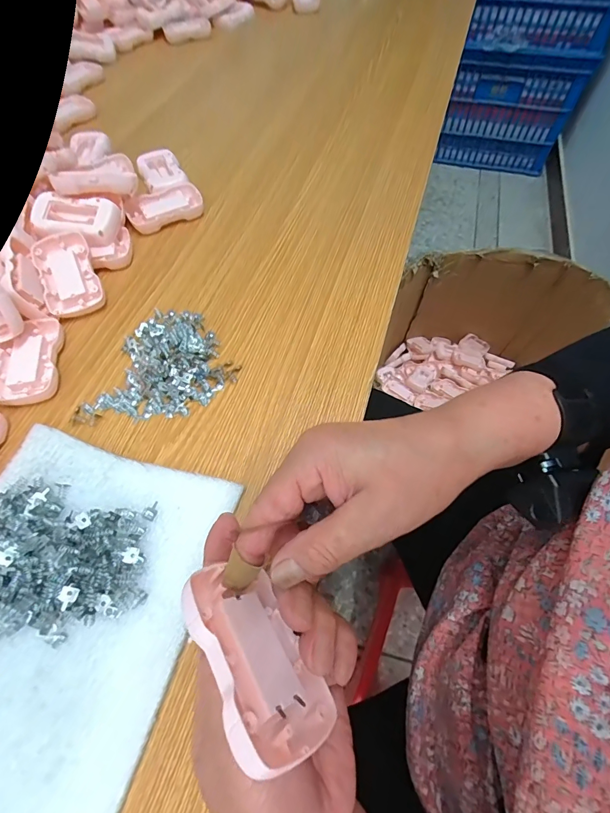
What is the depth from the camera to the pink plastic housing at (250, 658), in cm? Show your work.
Edges: (218, 563), (295, 767)
Real span across the view ≈ 10.5 cm
Span in the image = √((295 - 218)² + (767 - 563)²) = 218 px
Focal length ≈ 380 px
Depth = focal length · real span / span in the image = 380 · 10.5 / 218 = 18.3 cm
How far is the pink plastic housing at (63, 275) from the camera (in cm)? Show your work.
Edges: (55, 234), (80, 316)
Real span across the view ≈ 8.8 cm
Span in the image = √((80 - 55)² + (316 - 234)²) = 86 px
Depth = focal length · real span / span in the image = 380 · 8.8 / 86 = 38.9 cm
